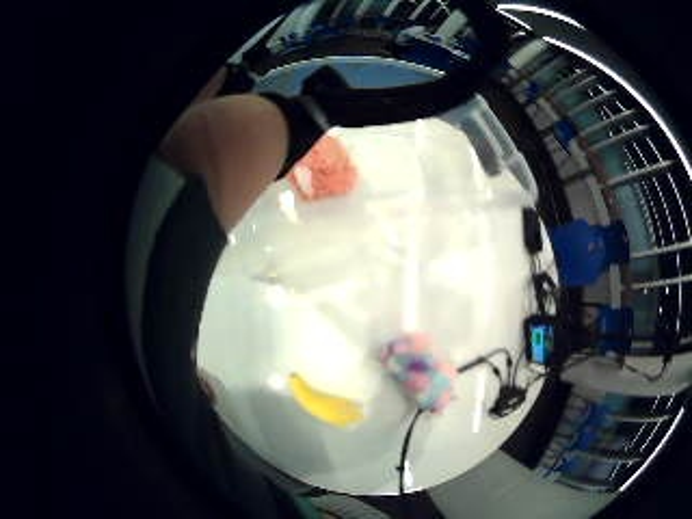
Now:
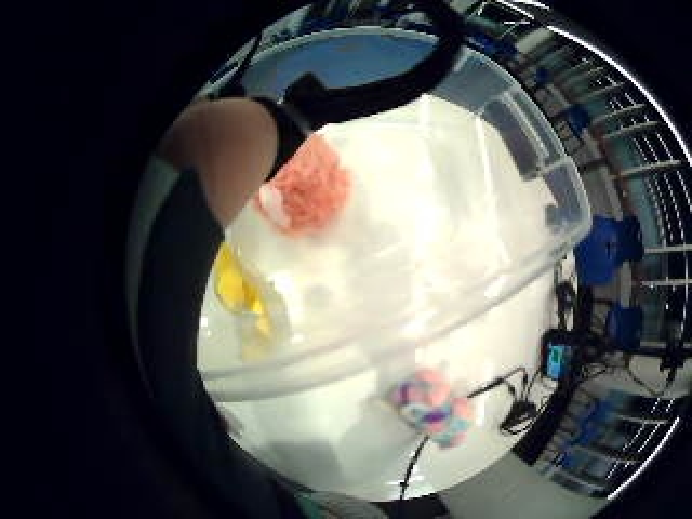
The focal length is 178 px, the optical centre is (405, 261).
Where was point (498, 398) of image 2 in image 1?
[484, 381]
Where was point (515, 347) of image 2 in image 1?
[496, 328]
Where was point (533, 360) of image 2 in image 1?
[515, 342]
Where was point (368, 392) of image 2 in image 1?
[360, 349]
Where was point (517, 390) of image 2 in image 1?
[503, 372]
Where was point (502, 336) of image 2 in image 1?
[482, 314]
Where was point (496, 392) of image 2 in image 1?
[480, 372]
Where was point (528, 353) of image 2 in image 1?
[510, 336]
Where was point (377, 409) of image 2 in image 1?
[367, 371]
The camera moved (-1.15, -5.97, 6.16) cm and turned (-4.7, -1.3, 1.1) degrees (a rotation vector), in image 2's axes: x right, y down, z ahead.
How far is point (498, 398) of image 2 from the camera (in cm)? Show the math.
Match in image 1: (484, 381)
Lens distortion: too large to triangulate
Estimated depth ≈ 26.8 cm
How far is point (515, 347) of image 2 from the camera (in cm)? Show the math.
Match in image 1: (496, 328)
Lens distortion: too large to triangulate
Estimated depth ≈ 29.2 cm
